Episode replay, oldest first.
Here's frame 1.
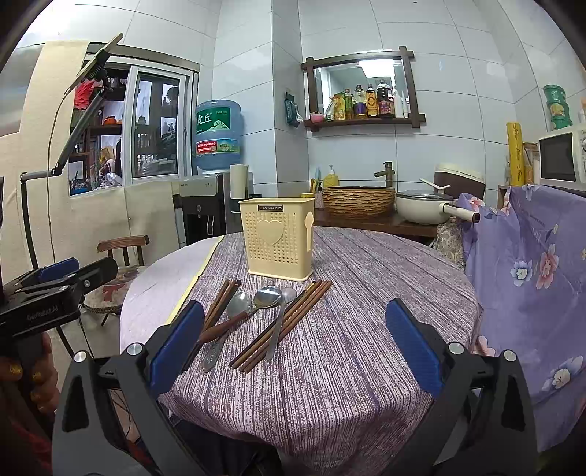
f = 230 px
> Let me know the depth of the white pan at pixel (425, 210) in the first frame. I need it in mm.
799 mm
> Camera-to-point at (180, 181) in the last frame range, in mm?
1105 mm
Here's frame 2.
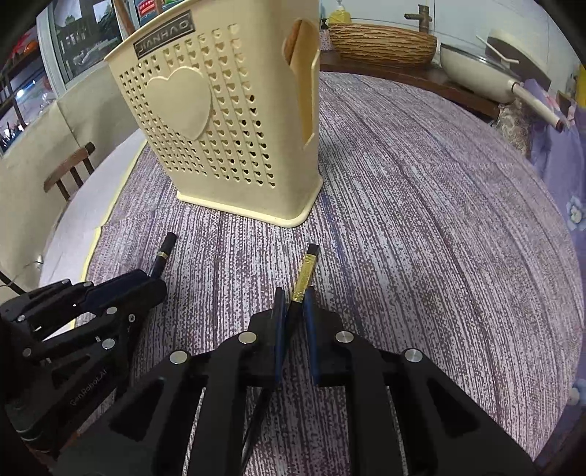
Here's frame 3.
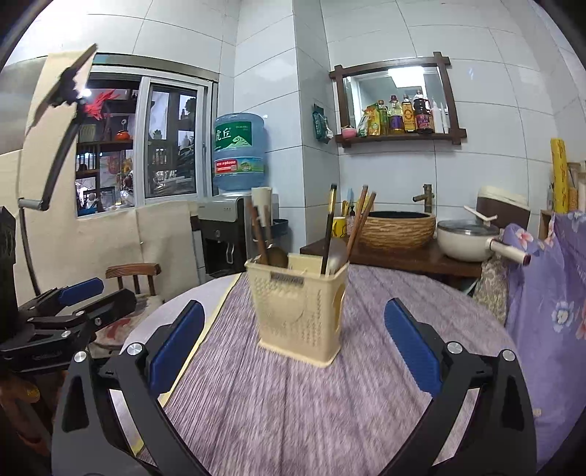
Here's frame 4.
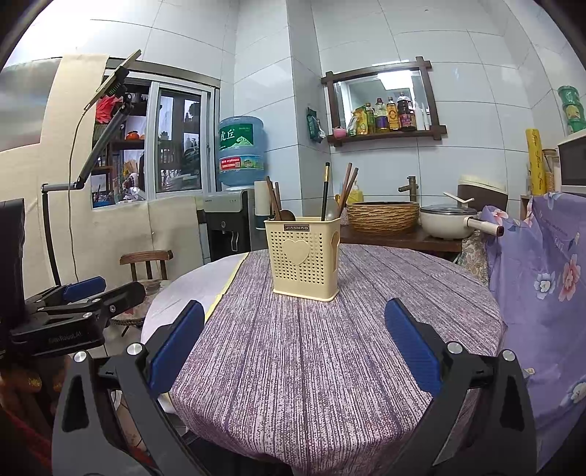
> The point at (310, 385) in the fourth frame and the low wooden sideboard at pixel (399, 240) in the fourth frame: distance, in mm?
796 mm
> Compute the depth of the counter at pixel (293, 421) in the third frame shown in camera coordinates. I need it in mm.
200 mm
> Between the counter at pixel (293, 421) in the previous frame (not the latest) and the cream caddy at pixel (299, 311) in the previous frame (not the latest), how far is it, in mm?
151 mm
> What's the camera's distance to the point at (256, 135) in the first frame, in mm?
1150 mm
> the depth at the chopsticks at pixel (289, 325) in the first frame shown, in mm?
288 mm
